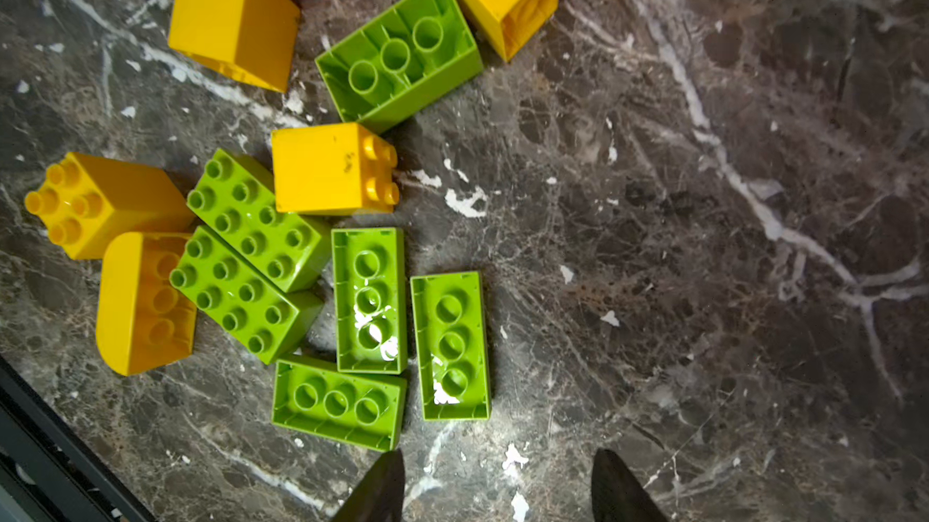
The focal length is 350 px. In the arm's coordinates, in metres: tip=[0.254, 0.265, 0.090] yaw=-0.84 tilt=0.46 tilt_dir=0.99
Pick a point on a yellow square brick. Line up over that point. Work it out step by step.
Yellow square brick: at (234, 22)
Spot straight below the gripper: (517, 373)
Error right in the picture ≈ -0.115 m
Error up in the picture ≈ 0.143 m
Picture right, in the arm's axes = (cos(yaw), sin(yaw)) = (cos(-0.84), sin(-0.84)) = (0.667, -0.745)
Picture up, in the arm's axes = (-sin(yaw), cos(yaw)) = (0.745, 0.667)
Move = error right × picture right + error up × picture up = -0.115 × (0.667, -0.745) + 0.143 × (0.745, 0.667) = (0.030, 0.181) m
Target = tip + move = (0.254, 0.265) + (0.030, 0.181) = (0.284, 0.446) m
Distance to move = √(0.030² + 0.181²) = 0.183 m
Lined up before the move (within 0.02 m)? 0.183 ≥ 0.02, so no
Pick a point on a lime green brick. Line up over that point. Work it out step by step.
Lime green brick: at (284, 242)
Spot straight below the gripper: (517, 373)
Error right in the picture ≈ -0.103 m
Error up in the picture ≈ 0.059 m
Picture right, in the arm's axes = (cos(yaw), sin(yaw)) = (cos(-0.84), sin(-0.84)) = (0.667, -0.745)
Picture up, in the arm's axes = (-sin(yaw), cos(yaw)) = (0.745, 0.667)
Move = error right × picture right + error up × picture up = -0.103 × (0.667, -0.745) + 0.059 × (0.745, 0.667) = (-0.025, 0.116) m
Target = tip + move = (0.254, 0.265) + (-0.025, 0.116) = (0.229, 0.381) m
Distance to move = √((-0.025)² + 0.116²) = 0.119 m
Lined up before the move (within 0.02 m)? 0.119 ≥ 0.02, so no
